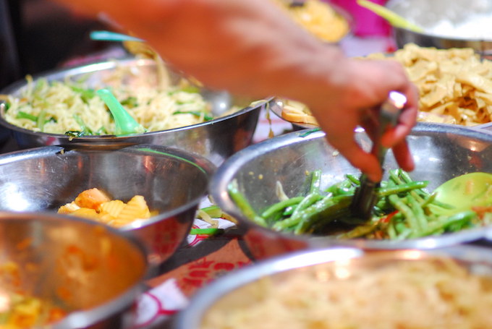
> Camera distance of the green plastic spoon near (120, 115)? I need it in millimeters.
1187 millimeters
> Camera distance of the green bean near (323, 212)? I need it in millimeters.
943 millimeters
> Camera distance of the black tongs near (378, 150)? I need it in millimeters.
854 millimeters
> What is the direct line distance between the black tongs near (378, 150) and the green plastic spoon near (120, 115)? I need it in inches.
17.8 inches
